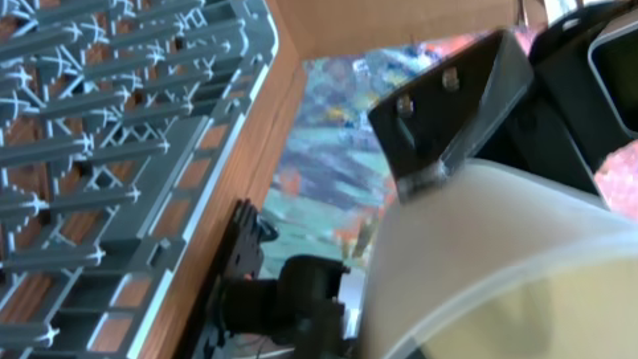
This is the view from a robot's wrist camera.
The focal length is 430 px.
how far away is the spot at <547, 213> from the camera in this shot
0.075 m.
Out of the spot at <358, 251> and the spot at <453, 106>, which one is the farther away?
The spot at <358, 251>.
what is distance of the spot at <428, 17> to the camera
0.785 m.
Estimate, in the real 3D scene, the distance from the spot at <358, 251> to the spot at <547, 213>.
1.297 m.
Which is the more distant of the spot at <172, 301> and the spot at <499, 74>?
The spot at <172, 301>.
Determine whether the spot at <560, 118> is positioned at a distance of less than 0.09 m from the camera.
No.
